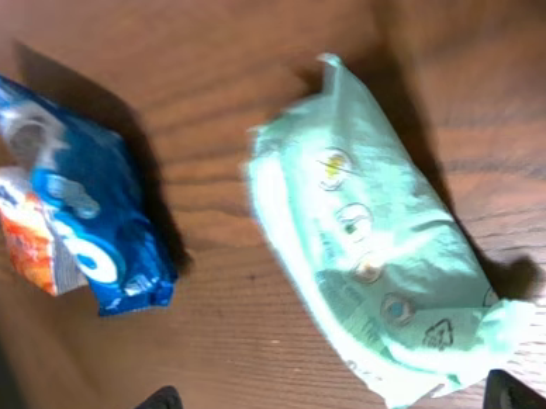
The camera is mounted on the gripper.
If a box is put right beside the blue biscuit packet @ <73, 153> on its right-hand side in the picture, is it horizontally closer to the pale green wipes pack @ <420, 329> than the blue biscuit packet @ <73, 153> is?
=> Yes.
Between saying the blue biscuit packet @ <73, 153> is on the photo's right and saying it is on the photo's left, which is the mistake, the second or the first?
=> The first.
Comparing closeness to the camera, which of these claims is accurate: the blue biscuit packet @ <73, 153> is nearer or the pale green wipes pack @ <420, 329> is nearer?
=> The pale green wipes pack is nearer.
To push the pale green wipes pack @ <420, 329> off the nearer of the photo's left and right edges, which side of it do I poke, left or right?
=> Left.
